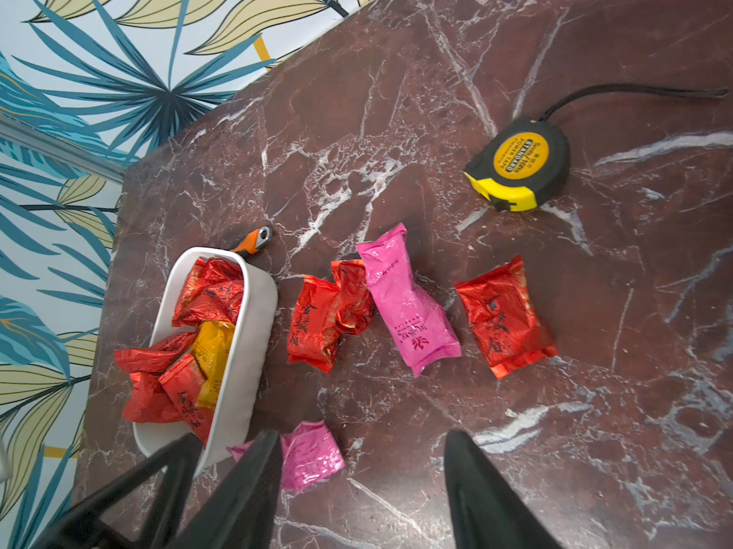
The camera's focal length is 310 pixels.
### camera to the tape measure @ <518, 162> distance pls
26.0 cm

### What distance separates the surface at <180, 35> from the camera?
48.5 cm

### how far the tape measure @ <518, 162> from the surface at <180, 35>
55.4 cm

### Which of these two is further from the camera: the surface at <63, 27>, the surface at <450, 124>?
the surface at <63, 27>

